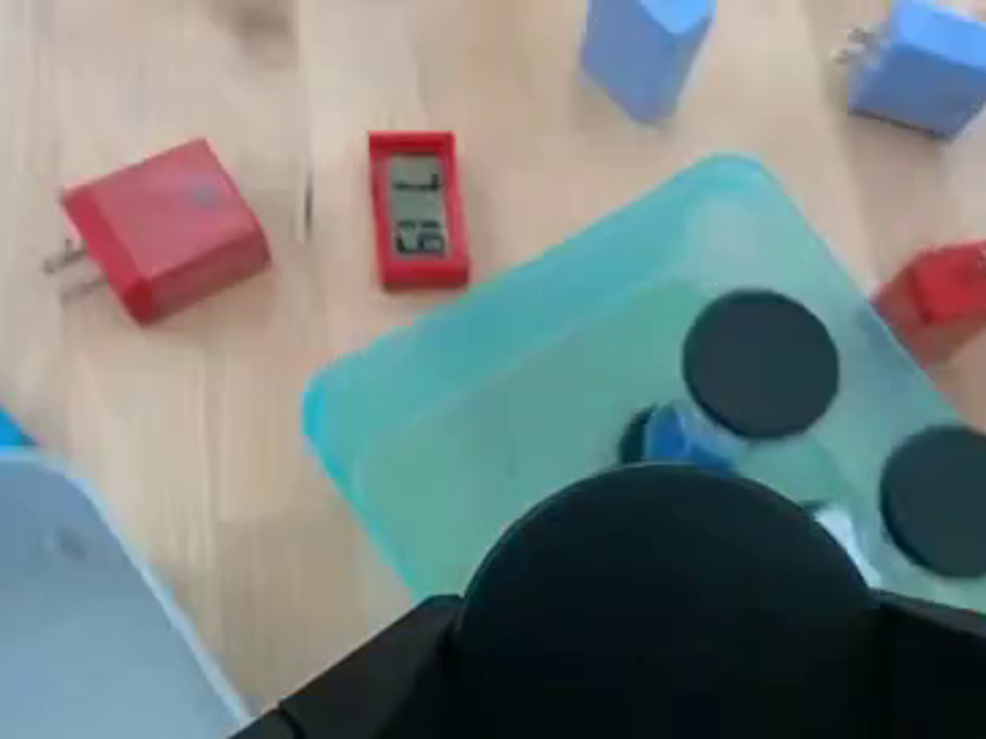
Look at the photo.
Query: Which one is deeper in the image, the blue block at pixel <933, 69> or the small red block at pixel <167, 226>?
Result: The blue block
